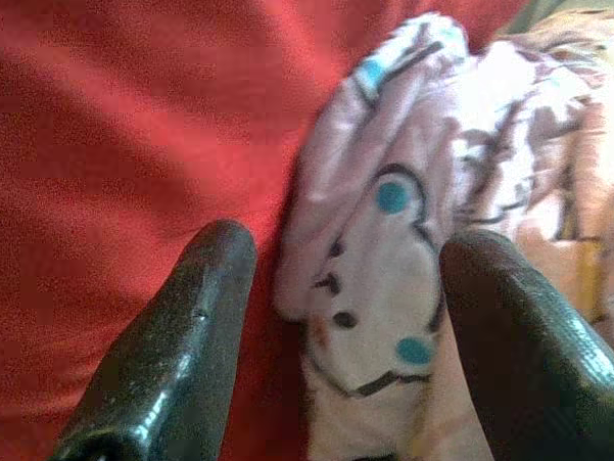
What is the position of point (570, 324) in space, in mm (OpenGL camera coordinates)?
(41, -15, -62)

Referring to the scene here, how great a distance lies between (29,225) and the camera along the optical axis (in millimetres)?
139

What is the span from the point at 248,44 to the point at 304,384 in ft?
1.046

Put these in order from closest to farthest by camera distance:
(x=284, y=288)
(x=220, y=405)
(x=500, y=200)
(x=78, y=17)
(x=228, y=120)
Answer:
(x=220, y=405) < (x=78, y=17) < (x=228, y=120) < (x=500, y=200) < (x=284, y=288)

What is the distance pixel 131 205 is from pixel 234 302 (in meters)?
0.099

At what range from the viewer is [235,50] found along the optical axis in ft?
0.516

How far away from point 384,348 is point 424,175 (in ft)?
0.461

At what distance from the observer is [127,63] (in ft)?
0.407

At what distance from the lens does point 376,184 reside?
1.047 feet

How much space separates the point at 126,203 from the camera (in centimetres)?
16.1

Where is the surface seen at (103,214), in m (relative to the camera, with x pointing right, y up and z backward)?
(-0.077, 0.006, -0.156)

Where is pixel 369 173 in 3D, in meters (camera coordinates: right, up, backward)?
(0.049, 0.045, -0.320)

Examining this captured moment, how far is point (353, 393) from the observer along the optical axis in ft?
1.149

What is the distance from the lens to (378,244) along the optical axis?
1.044 ft

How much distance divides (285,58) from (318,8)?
28 mm

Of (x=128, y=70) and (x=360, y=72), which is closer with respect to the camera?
(x=128, y=70)

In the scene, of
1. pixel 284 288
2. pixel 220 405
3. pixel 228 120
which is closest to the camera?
pixel 220 405

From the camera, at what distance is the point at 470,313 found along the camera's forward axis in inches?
3.42

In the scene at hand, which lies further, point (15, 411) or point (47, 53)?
point (15, 411)

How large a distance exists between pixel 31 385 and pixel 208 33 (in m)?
0.183

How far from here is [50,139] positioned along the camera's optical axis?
4.84 inches

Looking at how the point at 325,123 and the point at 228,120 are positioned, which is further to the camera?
the point at 325,123
